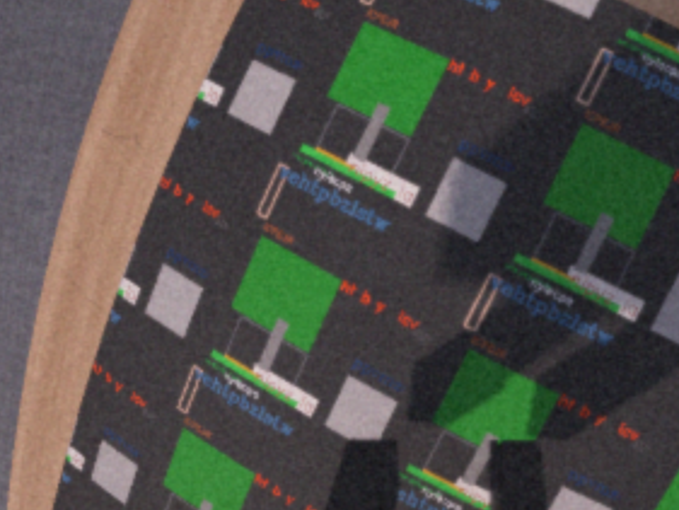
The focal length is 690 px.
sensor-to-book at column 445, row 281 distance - 16 cm
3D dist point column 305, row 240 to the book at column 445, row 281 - 4 cm
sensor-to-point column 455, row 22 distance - 15 cm
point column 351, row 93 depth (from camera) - 16 cm
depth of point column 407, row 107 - 16 cm
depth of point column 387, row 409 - 16 cm
